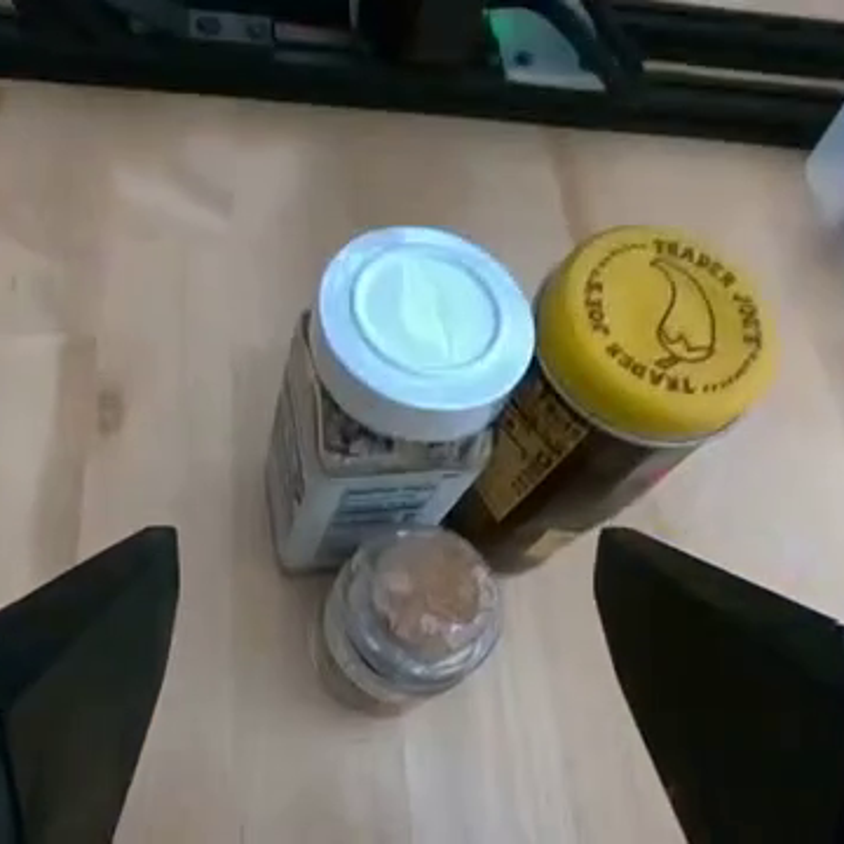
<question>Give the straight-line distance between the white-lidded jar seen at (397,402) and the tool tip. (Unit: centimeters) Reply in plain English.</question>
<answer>I'd put it at 4.0 centimetres.</answer>
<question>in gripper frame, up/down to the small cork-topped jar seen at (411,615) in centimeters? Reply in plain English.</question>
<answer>Moving 4.6 centimetres down aligns it.</answer>
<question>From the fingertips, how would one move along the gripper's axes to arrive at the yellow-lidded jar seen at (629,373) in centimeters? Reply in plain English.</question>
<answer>Travel 5.1 centimetres to the right, 1.2 centimetres up and 4.9 centimetres forward.</answer>
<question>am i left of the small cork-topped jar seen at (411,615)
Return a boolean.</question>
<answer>true</answer>
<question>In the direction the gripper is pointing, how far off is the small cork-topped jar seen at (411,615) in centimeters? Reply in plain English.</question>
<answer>Something like 5.2 centimetres.</answer>
